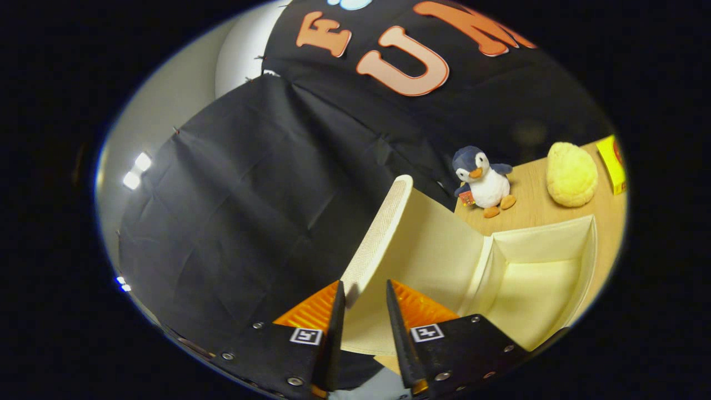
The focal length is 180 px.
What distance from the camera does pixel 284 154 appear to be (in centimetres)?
74.6

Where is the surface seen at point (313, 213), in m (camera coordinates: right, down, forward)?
(-0.206, 0.029, 0.760)

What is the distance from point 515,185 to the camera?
42.2 centimetres

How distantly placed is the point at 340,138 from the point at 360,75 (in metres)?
0.373

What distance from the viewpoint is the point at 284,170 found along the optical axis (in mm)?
739

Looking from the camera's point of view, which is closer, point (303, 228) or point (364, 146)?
point (303, 228)

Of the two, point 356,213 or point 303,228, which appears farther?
point 356,213

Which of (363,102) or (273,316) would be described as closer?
(273,316)

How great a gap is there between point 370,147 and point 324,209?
1.385 feet

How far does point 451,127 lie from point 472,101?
0.179 m

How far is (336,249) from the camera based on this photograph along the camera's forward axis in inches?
30.66

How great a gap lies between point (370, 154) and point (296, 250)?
62.5 centimetres

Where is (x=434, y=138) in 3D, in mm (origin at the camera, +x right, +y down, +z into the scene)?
(332, -361, 730)

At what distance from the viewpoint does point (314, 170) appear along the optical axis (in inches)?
30.71

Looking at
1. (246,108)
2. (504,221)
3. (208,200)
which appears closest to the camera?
(504,221)

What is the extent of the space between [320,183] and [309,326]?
75.0 centimetres

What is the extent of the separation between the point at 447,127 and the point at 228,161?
37.67 inches

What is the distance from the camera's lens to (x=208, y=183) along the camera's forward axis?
571 millimetres

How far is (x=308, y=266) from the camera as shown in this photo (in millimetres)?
710

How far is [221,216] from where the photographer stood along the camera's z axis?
0.584 meters

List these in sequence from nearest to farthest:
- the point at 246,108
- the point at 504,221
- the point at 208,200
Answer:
the point at 504,221 < the point at 208,200 < the point at 246,108

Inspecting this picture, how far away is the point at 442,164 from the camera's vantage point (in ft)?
2.843

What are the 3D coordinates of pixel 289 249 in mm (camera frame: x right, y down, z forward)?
(-293, 200, 691)
